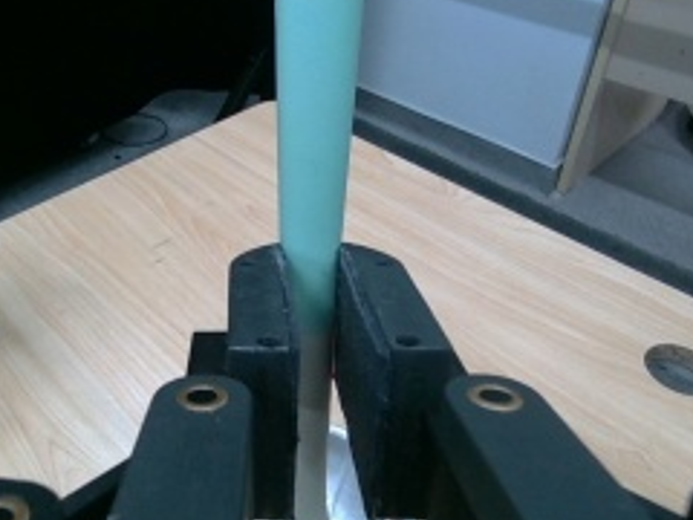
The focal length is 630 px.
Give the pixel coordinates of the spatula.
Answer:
[316,96]

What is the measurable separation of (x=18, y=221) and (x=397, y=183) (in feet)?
1.318

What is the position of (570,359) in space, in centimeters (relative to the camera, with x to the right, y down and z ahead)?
(16.9, 7.7, 51.2)

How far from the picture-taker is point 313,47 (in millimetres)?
77

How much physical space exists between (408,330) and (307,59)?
3.6cm

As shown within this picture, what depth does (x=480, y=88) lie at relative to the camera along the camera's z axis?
5.773 ft

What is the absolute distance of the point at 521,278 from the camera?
0.581 m

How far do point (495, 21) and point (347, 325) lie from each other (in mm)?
1697

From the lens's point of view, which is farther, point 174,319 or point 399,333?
point 174,319

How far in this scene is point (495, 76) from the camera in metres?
1.711

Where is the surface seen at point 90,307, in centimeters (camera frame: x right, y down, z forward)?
(-22.3, 4.2, 52.4)

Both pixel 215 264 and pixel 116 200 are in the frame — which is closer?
pixel 215 264

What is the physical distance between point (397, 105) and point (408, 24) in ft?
0.812

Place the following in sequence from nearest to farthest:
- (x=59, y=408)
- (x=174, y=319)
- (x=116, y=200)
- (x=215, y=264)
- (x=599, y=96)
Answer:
(x=59, y=408), (x=174, y=319), (x=215, y=264), (x=116, y=200), (x=599, y=96)

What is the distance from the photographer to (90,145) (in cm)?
184.2

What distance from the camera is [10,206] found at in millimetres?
1583

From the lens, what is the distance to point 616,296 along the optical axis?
1.871 feet

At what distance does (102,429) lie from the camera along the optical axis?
0.434 m
